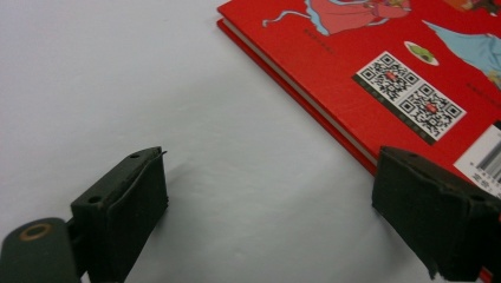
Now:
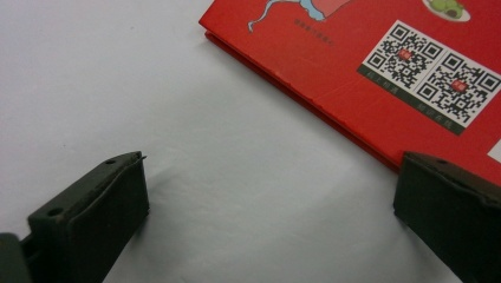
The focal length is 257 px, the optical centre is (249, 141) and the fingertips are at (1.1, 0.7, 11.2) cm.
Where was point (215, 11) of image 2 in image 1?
[235, 4]
